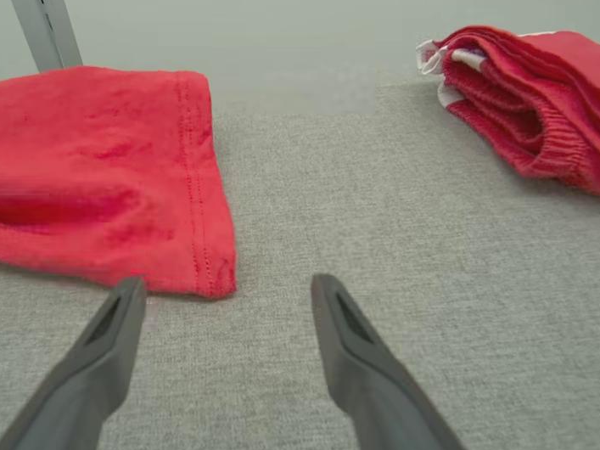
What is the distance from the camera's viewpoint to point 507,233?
0.21m

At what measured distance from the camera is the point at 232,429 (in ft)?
0.43

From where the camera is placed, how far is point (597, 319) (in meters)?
0.17

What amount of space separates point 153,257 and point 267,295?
0.05 metres

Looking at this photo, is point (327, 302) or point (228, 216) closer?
point (327, 302)

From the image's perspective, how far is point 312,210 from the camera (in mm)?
213

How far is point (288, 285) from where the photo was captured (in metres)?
0.17

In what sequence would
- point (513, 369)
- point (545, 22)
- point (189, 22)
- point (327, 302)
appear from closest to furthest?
point (327, 302), point (513, 369), point (189, 22), point (545, 22)

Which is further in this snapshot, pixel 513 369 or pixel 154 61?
pixel 154 61

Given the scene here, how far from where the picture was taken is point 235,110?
0.30 m

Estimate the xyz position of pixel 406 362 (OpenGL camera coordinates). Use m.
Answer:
(0.036, -0.048, -0.154)

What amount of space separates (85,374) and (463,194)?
202 millimetres

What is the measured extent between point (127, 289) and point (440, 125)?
0.24 metres

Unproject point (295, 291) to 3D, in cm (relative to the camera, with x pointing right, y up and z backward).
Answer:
(-0.2, -2.7, -17.4)

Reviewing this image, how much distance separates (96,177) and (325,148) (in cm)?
13.3

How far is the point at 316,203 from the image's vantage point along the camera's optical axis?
0.711 feet

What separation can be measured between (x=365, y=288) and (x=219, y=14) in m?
0.57

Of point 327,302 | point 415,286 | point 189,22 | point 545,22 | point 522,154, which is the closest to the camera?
point 327,302

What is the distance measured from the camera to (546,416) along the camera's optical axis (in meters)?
0.14

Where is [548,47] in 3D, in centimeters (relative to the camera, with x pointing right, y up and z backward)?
(13.4, 9.7, -26.3)

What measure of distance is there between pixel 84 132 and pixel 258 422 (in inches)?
6.52

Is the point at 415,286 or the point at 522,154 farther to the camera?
the point at 522,154

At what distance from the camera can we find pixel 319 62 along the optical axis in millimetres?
684
